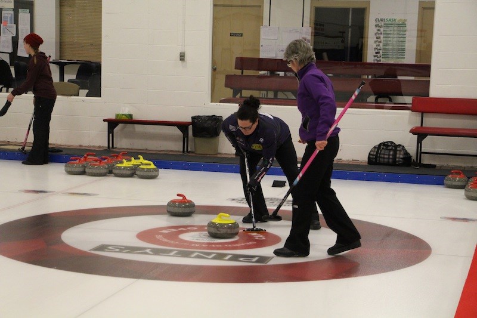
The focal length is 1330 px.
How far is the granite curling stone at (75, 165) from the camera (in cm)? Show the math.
Edge pixels: (64, 165), (85, 165)
True span ~ 24.7 cm
Apparent span = 85 - 64 = 21 px
Distance from the camera = focal length * true span / apparent span = 1330 * 24.7 / 21 = 1564.3 cm
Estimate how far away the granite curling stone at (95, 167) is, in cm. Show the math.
Edge pixels: (85, 168), (108, 168)
True span ~ 27.2 cm
Apparent span = 108 - 85 = 23 px
Distance from the camera = focal length * true span / apparent span = 1330 * 27.2 / 23 = 1572.9 cm
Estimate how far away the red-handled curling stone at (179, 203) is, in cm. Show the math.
Edge pixels: (166, 205), (195, 205)
True span ~ 23.9 cm
Apparent span = 195 - 166 = 29 px
Distance from the camera = focal length * true span / apparent span = 1330 * 23.9 / 29 = 1096.1 cm
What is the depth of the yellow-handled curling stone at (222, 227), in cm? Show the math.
Edge pixels: (206, 225), (239, 225)
True span ~ 22.9 cm
Apparent span = 239 - 206 = 33 px
Distance from the camera = focal length * true span / apparent span = 1330 * 22.9 / 33 = 922.9 cm
